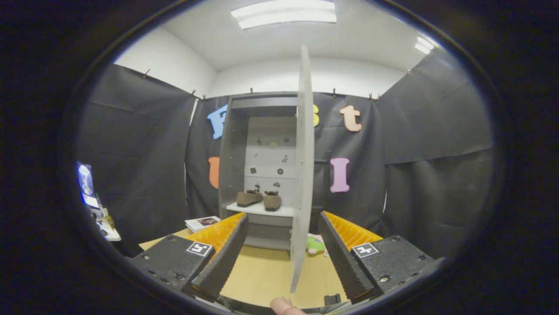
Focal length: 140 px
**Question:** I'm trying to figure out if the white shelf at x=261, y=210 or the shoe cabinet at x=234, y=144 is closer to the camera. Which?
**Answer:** the white shelf

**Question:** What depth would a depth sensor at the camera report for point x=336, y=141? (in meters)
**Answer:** ~1.057 meters

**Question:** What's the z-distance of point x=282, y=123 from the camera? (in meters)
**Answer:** ~0.899 meters

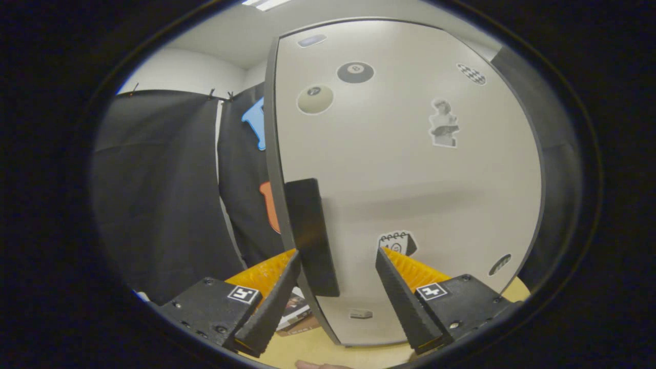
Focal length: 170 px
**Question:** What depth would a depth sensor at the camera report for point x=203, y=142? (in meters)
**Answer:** ~0.749 meters

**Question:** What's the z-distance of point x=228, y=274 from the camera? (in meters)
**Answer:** ~0.696 meters

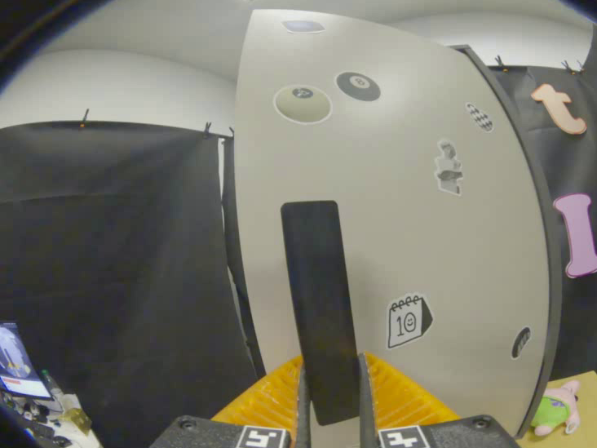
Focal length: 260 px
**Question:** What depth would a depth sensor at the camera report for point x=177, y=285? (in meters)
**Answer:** ~0.937 meters

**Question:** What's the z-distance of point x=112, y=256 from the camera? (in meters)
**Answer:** ~0.759 meters

